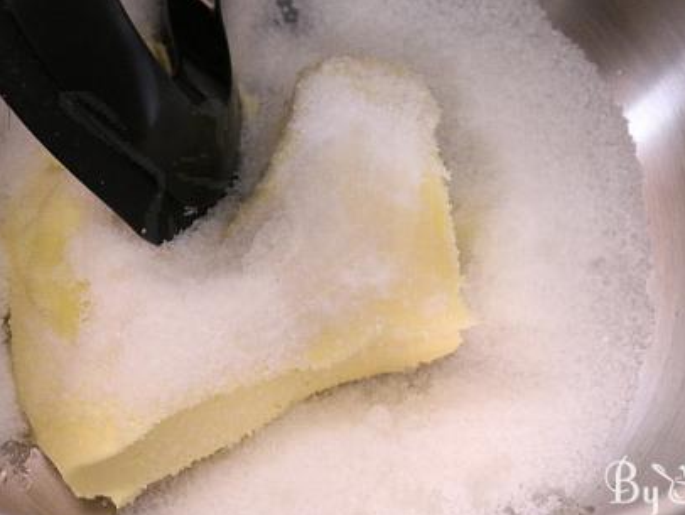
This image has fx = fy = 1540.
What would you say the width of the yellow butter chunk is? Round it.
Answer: 7 cm.
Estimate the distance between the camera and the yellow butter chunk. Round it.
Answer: 31 cm.
